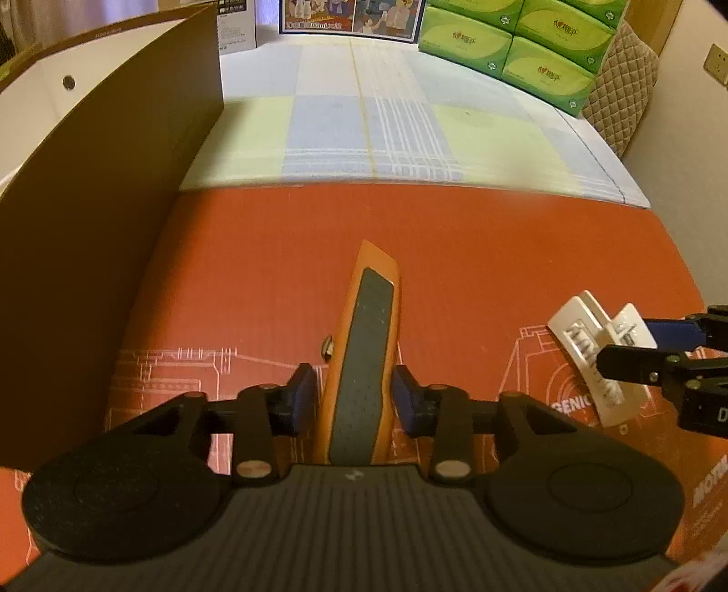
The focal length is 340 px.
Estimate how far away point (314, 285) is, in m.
0.202
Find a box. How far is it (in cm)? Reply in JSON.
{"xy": [478, 46], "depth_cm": 37.5}
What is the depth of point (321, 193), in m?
0.243
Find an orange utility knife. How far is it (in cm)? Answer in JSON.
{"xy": [352, 432], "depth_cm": 13.4}
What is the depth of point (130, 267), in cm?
17.6
